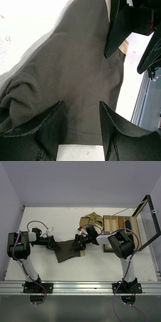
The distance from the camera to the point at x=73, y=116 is 16.4 cm.
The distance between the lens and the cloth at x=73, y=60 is 16.0 cm.
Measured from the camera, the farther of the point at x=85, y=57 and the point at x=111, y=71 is the point at x=111, y=71.
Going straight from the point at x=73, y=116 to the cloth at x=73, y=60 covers 6.9 cm.
